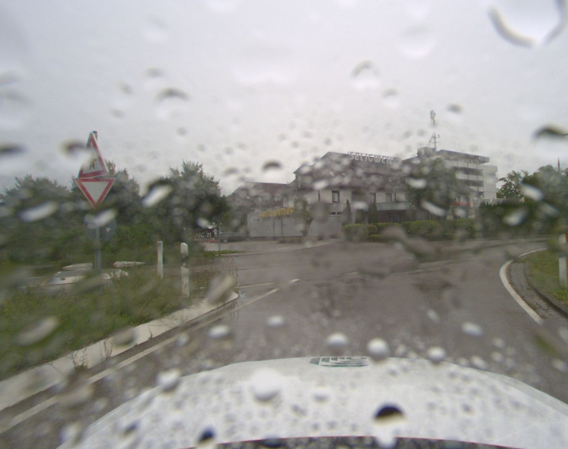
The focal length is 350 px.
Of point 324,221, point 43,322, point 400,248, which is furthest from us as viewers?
point 324,221

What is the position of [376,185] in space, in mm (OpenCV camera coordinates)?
(13270, -5420, 47745)

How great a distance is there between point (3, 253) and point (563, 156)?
90.7 feet

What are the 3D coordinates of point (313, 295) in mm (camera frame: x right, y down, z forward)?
(704, 1530, 7625)

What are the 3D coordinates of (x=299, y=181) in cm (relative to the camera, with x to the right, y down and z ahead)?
(251, -590, 4911)

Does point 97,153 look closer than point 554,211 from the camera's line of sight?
Yes

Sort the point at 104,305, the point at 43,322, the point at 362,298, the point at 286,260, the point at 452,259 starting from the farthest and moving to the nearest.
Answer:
1. the point at 286,260
2. the point at 452,259
3. the point at 362,298
4. the point at 104,305
5. the point at 43,322

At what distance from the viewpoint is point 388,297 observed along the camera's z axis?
687 cm

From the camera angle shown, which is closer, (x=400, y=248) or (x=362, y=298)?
(x=362, y=298)

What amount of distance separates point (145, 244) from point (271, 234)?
42283mm

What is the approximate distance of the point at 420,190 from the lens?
30.5 m

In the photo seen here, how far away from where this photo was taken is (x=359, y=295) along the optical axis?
728 cm

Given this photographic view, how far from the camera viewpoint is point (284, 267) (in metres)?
13.1

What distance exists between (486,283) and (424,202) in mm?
25374

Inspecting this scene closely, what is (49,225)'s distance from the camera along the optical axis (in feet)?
102

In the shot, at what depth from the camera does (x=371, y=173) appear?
158ft

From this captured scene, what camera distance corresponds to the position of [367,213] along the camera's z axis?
41131 millimetres

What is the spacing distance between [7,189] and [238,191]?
47.7m

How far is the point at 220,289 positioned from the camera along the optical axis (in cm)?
742

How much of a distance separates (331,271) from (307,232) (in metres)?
22.1

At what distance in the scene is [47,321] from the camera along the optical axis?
4121 millimetres

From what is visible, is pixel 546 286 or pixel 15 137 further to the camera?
pixel 546 286

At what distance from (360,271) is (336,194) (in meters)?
35.7
